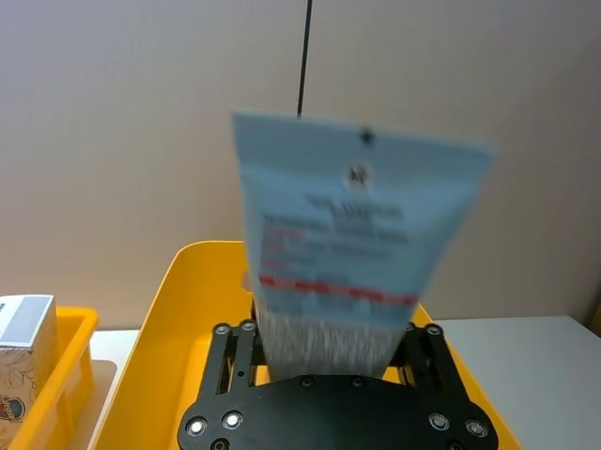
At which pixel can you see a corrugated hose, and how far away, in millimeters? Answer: No corrugated hose in view.
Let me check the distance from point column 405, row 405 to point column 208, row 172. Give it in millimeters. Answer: 298
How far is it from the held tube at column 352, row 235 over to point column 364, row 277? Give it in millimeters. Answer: 16
